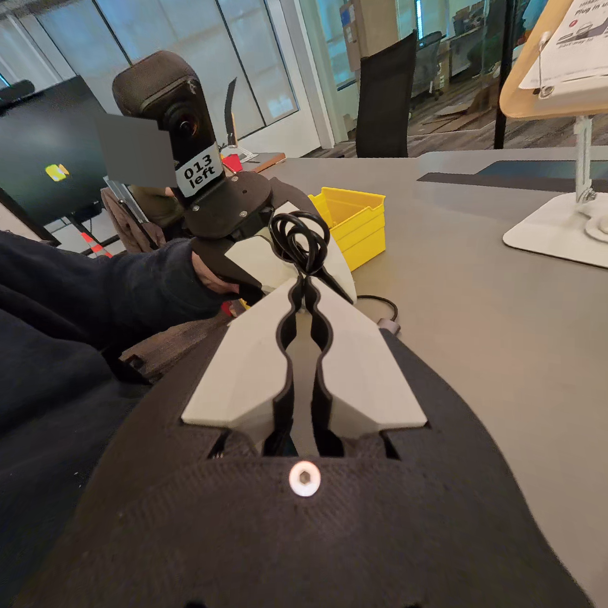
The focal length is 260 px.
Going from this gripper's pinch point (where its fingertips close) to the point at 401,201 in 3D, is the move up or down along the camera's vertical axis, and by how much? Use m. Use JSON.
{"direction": "up", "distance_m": 0.237}

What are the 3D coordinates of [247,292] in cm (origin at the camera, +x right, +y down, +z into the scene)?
(-4.4, -0.9, 19.7)

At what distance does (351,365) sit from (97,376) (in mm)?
295

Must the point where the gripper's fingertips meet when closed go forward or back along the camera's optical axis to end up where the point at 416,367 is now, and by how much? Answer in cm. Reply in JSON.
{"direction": "back", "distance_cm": 7.3}

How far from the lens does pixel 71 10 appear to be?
10.317 ft

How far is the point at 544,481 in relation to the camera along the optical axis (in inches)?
7.47

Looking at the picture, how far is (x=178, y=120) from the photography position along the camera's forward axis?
0.146 metres

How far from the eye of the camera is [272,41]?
415.4 cm

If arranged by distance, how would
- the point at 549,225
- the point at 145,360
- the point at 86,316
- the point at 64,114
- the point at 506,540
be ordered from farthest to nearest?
the point at 64,114, the point at 145,360, the point at 549,225, the point at 86,316, the point at 506,540

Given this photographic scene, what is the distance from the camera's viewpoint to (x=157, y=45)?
140.01 inches

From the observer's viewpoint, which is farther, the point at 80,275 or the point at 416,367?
the point at 80,275

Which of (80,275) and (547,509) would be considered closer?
(547,509)

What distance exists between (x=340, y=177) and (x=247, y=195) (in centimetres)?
89.6

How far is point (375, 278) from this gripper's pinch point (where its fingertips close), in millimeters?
315

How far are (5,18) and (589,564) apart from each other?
558.3 centimetres

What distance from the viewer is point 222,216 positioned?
0.631 ft

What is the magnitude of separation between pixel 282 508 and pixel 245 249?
158 millimetres

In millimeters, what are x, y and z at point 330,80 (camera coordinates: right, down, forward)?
(458, -3860, 4414)

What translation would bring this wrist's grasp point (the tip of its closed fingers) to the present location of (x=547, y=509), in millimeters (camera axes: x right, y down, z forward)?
(171, 159, 27)

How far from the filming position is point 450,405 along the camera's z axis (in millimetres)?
68

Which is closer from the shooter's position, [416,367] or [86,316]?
[416,367]

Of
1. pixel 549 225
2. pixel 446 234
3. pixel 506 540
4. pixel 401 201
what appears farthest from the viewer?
pixel 401 201

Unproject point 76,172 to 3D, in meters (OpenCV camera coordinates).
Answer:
(-2.470, -1.430, 2.773)

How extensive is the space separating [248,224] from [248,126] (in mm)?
5382

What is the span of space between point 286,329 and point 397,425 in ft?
0.169

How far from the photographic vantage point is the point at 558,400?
223 mm

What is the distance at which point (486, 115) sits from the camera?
3.026 meters
